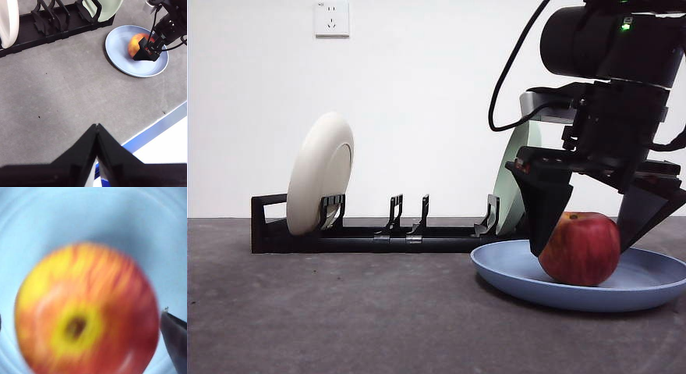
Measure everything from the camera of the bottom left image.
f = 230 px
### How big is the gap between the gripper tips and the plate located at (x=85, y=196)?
8.4 cm

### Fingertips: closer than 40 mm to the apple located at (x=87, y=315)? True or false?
True

